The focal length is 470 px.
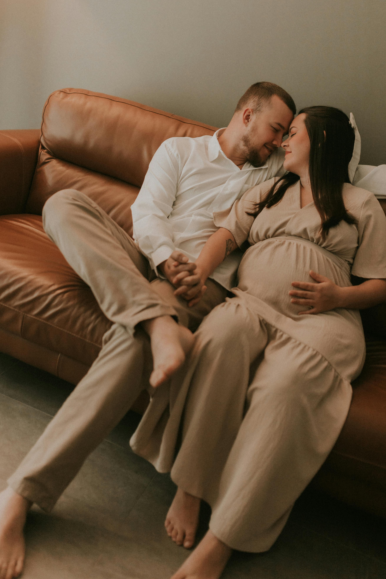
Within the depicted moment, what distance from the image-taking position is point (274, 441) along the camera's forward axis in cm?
103

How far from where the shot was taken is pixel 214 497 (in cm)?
111

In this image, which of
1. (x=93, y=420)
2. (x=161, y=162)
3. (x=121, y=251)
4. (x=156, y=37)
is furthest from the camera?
(x=156, y=37)

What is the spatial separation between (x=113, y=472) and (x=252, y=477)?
45cm

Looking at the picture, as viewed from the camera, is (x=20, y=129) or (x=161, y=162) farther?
(x=20, y=129)

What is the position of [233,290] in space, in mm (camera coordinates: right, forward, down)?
(119, 1380, 1)

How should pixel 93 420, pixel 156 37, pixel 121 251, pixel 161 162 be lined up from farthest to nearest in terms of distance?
1. pixel 156 37
2. pixel 161 162
3. pixel 121 251
4. pixel 93 420

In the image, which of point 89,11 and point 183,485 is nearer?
point 183,485

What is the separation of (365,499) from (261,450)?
0.34m

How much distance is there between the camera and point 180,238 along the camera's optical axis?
153cm

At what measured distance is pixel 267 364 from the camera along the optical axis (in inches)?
44.6

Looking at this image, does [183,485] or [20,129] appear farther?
[20,129]

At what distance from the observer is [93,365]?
109cm

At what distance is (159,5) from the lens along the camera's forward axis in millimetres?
1998

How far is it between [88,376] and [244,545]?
20.0 inches

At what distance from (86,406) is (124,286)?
0.94ft

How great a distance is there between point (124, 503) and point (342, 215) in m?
1.00

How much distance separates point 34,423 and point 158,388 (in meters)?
0.51

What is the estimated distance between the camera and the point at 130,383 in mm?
1076

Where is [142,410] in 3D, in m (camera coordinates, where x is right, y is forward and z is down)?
(-0.14, 1.30, 0.33)

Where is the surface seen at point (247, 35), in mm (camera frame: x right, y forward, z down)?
(225, 1884, -1044)

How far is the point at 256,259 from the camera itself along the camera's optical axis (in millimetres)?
1414

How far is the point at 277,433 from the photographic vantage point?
1037mm
